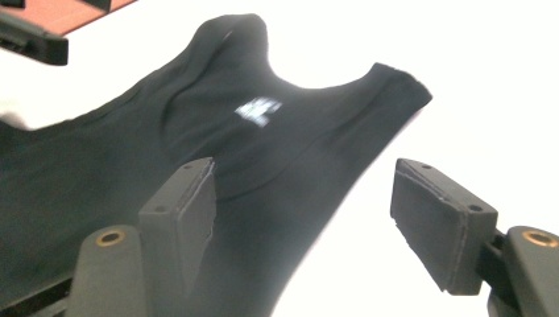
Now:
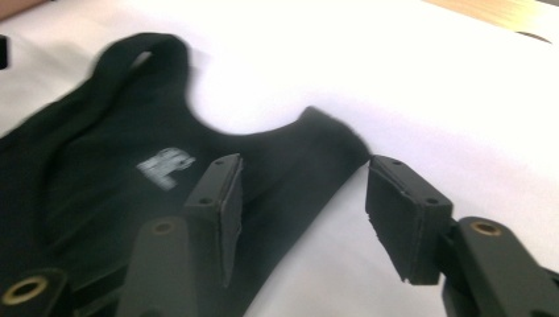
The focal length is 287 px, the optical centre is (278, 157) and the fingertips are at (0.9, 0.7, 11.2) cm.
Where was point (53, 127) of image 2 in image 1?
[163, 84]
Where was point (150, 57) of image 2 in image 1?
[235, 33]
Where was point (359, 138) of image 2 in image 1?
[422, 89]
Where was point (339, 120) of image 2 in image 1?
[404, 74]
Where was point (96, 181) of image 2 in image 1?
[203, 121]
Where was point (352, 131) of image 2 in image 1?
[416, 84]
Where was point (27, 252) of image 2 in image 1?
[159, 167]
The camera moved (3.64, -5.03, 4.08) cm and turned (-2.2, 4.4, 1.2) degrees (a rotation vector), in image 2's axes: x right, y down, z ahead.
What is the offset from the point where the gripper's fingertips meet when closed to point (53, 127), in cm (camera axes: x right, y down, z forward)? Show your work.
Match in image 1: (163, 84)
Lens distortion: small
Without the rotation = (163, 84) rotated by (2.2, -4.4, -1.2) degrees = (133, 72)
Disparity in x = 133 - 53 = 80 px
Pixels from centre = 133 - 278 = -145 px
Depth = (focal length * move right - pixels from centre * move ahead) / disparity = (287 * 3.64 - (-145) * 4.08) / 80 = (1044.68 - (-591.6)) / 80 = 1636.28 / 80 = 20.5 cm
Right of the camera ~ -16.3 cm
Down from the camera ~ -2.2 cm
Offset = (right, down, depth) - fingertips = (-16.3, -2.2, 20.5) - (0.9, 0.7, 11.2) = (-17.2, -2.9, 9.3) cm
Between the fingers? no
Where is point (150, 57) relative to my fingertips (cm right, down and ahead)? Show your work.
Match in image 1: (235, 33)
Lens distortion: small
Without the rotation = (235, 33) rotated by (2.2, -4.4, -1.2) degrees = (208, 19)
Disparity in x = 208 - 150 = 58 px
Pixels from centre = 208 - 278 = -70 px
Depth = (focal length * move right - pixels from centre * move ahead) / disparity = (287 * 3.64 - (-70) * 4.08) / 58 = (1044.68 - (-285.6)) / 58 = 1330.28 / 58 = 22.9 cm
Right of the camera = (x - centre x) * depth / focal length = (150 - 278) * 22.9 / 287 = -10.2 cm
Down from the camera = (y - centre y) * depth / focal length = (57 - 157) * 22.9 / 287 = -8.0 cm
Offset = (right, down, depth) - fingertips = (-10.2, -8.0, 22.9) - (0.9, 0.7, 11.2) = (-11.1, -8.7, 11.7) cm
Between the fingers? no
